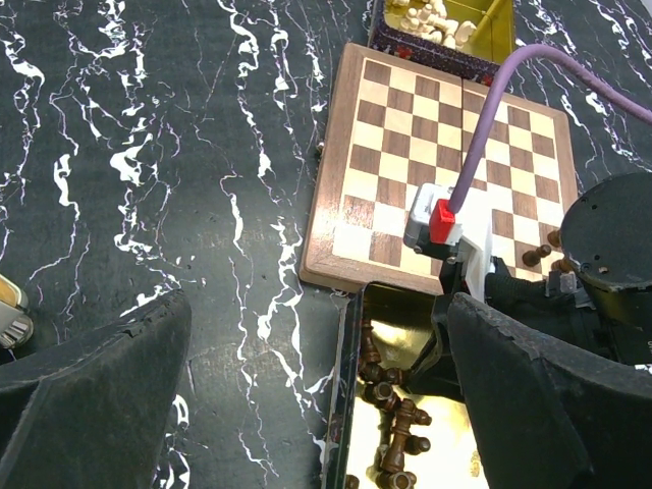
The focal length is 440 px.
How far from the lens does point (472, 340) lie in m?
0.125

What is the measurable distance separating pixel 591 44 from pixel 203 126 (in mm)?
604

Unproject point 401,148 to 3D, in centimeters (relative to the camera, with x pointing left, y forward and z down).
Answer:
(-7.8, 45.2, -9.8)

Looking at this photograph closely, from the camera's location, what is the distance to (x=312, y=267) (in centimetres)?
37.2

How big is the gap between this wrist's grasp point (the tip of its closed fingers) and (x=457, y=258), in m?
0.130

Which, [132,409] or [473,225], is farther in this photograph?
[473,225]

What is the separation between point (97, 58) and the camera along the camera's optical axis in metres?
0.438

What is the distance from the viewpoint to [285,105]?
1.547ft

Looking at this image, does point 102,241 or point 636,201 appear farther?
point 102,241

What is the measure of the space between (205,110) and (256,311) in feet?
0.702

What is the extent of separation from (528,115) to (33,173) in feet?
1.708

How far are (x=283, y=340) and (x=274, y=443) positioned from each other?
7.9 cm

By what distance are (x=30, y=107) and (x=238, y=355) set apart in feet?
0.971

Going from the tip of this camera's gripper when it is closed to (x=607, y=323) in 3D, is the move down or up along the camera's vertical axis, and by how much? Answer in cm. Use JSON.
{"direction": "down", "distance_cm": 2.3}

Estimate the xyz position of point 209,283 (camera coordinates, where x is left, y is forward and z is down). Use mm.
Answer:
(98, 371, 33)

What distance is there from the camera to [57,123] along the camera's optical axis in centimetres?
39.8

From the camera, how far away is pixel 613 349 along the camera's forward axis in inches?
9.46

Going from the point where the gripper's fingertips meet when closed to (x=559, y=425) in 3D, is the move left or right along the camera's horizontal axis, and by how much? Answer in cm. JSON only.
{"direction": "right", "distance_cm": 4.5}

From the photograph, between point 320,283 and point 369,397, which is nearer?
point 369,397

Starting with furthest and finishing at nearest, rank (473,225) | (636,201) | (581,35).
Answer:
1. (581,35)
2. (473,225)
3. (636,201)

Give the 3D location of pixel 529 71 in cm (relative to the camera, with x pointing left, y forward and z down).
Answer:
(-27.8, 60.0, -23.6)

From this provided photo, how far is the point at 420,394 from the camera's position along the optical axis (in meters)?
0.356

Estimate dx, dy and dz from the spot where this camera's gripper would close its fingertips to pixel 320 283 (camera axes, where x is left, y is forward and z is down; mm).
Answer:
(2, 239, 15)

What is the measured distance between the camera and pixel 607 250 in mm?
189

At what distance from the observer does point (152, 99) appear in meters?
0.433

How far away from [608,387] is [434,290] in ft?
1.067

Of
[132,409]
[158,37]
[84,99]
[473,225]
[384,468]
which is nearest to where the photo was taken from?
[132,409]
